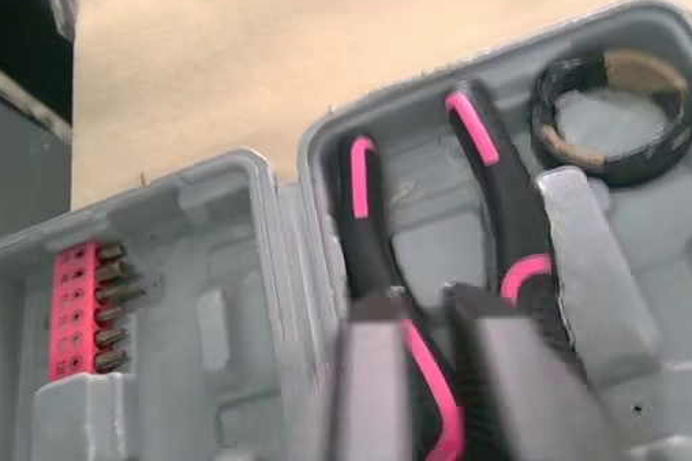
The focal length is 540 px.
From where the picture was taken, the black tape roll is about 0.16 m away.
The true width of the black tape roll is 0.04 m.
